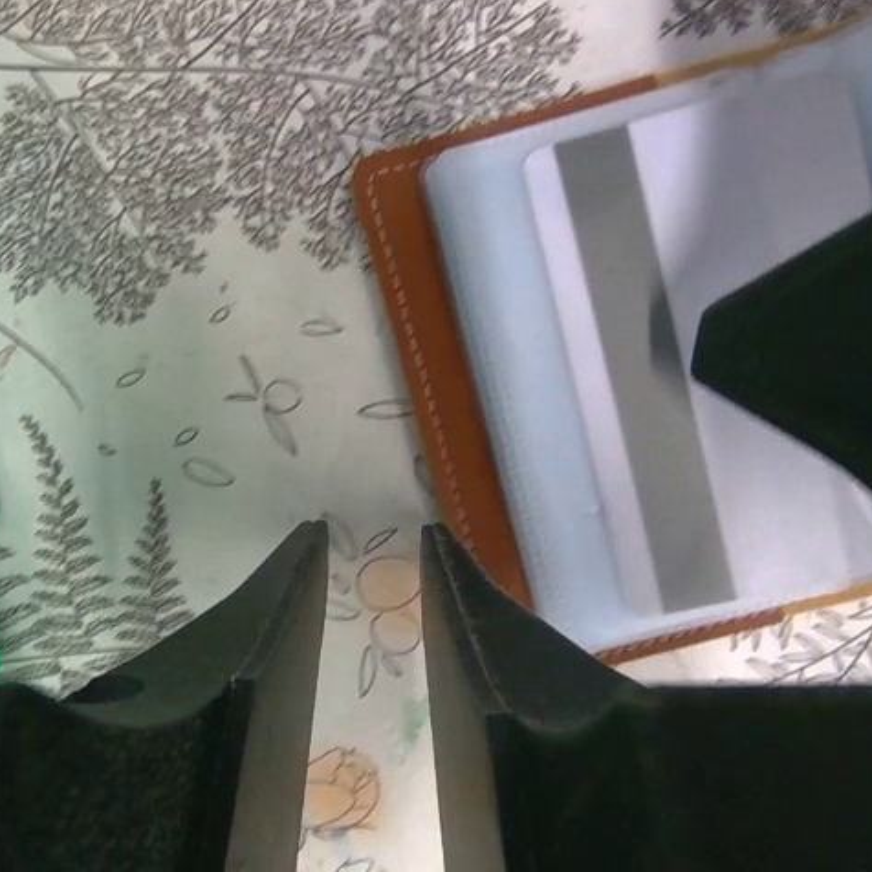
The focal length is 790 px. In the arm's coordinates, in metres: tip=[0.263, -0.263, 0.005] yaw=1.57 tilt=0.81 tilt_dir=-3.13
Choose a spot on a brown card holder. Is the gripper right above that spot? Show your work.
Brown card holder: pixel (385, 184)
Where the gripper would land: (375, 536)
Gap right in the picture ≈ 0.002 m
Gap up in the picture ≈ 0.067 m
Picture right, in the arm's axes = (cos(yaw), sin(yaw)) = (cos(1.57), sin(1.57)) = (0.001, 1.000)
Picture up, in the arm's axes = (-sin(yaw), cos(yaw)) = (-1.000, 0.001)
Move = gap right × picture right + gap up × picture up = 0.002 × (0.001, 1.000) + 0.067 × (-1.000, 0.001) = (-0.067, 0.002) m
Goal = tip + move = (0.263, -0.263) + (-0.067, 0.002) = (0.196, -0.261) m
Length of the move = √((-0.067)² + 0.002²) = 0.067 m
Lined up (within 0.02 m)? 0.067 ≥ 0.02, so no
